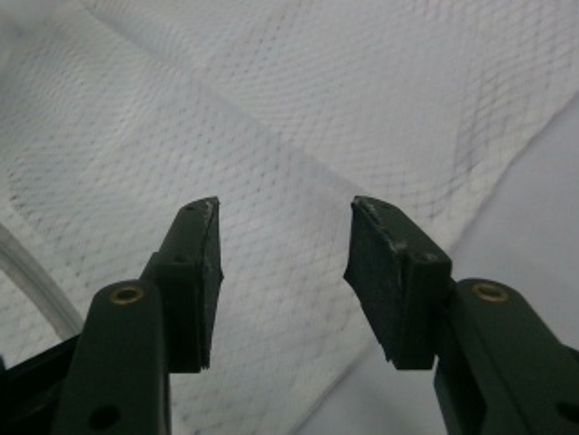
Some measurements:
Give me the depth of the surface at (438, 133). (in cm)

17.9 cm.

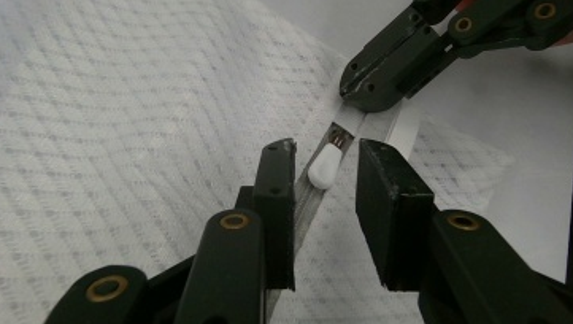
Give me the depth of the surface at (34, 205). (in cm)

10.5 cm.

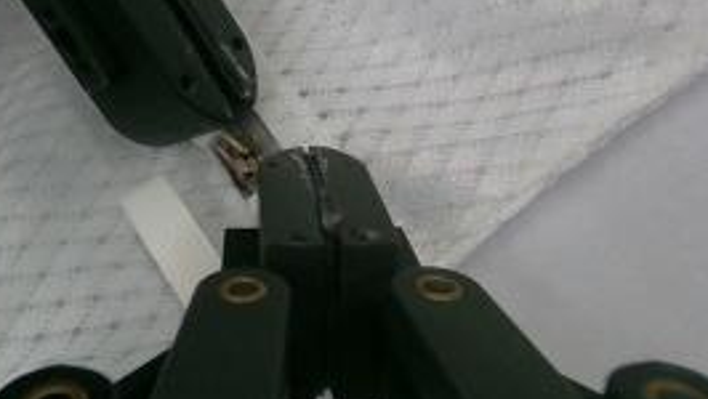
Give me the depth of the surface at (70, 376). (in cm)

5.5 cm.

